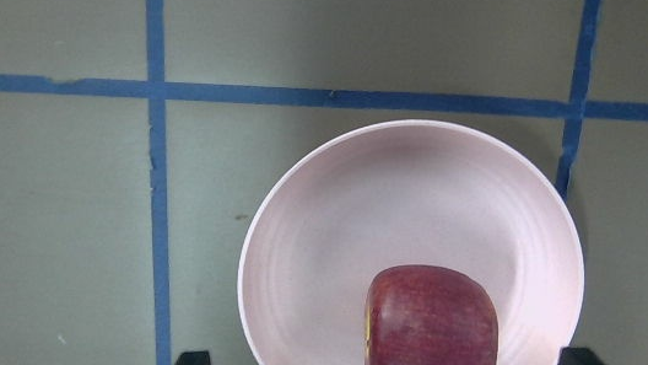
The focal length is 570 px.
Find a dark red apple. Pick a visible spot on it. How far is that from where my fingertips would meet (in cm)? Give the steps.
Where the fingertips would meet: pixel (382, 364), depth: about 15.9 cm
Dark red apple: pixel (431, 357), depth: about 28.1 cm
Ahead = object depth - fingertip depth = 28.1 - 15.9 = 12.2 cm
Right of the fingertips: about 3.3 cm
Down from the fingertips: about 2.6 cm
Straight-line distance = sqrt(ahead^2 + right^2 + down^2) = sqrt(12.2^2 + 3.3^2 + 2.6^2) = 12.9 cm
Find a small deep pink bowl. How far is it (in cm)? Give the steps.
Pixel: (395, 193)
Edge pixels: (238, 282), (583, 282)
Size in the image = 583 - 238 = 345 px
Real size: about 19.6 cm
Distance from the camera = focal length * real size / size in the image = 570 * 19.6 / 345 = 32.4 cm
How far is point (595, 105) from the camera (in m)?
0.324
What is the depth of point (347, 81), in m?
0.324
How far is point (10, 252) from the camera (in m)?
0.359
